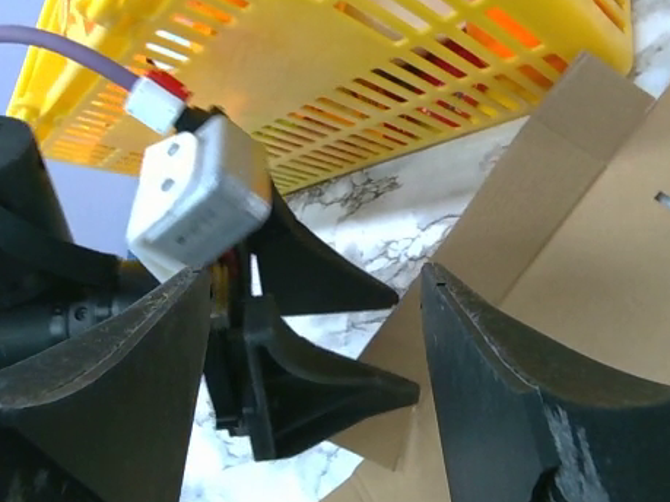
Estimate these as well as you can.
To drag the cardboard @ (629, 229) toward the centre of the photo, which way should it be pulled, left or right?
Answer: Left
If every pixel's y were replaced by height minus y, which side would the cardboard @ (629, 229) land on, right or left?
Answer: Right
